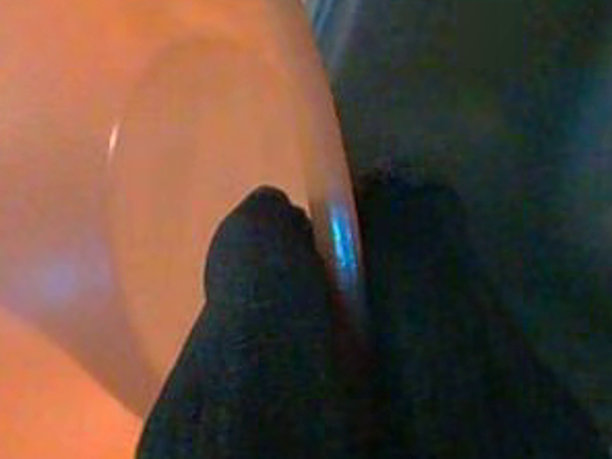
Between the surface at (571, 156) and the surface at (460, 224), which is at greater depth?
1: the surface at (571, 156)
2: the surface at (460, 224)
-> 1
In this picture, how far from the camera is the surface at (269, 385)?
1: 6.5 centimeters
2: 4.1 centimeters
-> 1
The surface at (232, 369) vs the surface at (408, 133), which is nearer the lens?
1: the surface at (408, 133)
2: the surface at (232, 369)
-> 2
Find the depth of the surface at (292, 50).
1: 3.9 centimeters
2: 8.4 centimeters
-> 2
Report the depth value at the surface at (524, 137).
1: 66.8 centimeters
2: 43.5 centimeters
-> 2
